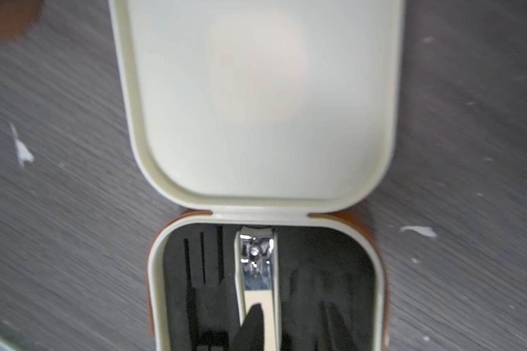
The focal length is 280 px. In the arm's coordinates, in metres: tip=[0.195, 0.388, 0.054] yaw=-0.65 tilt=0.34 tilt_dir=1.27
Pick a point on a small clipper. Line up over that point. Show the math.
Small clipper: at (255, 240)
Going straight down, the gripper lands at: (312, 268)
Gap right in the image ≈ -0.025 m
Gap up in the image ≈ 0.012 m
Image right, in the arm's axes = (cos(yaw), sin(yaw)) = (cos(-0.65), sin(-0.65)) = (0.796, -0.605)
Image up, in the arm's axes = (-sin(yaw), cos(yaw)) = (0.605, 0.796)
Move = gap right × image right + gap up × image up = -0.025 × (0.796, -0.605) + 0.012 × (0.605, 0.796) = (-0.013, 0.025) m
Target = tip + move = (0.195, 0.388) + (-0.013, 0.025) = (0.182, 0.413) m
Distance to move = √((-0.013)² + 0.025²) = 0.028 m
Lined up before moving (within 0.02 m)? 0.028 ≥ 0.02, so no
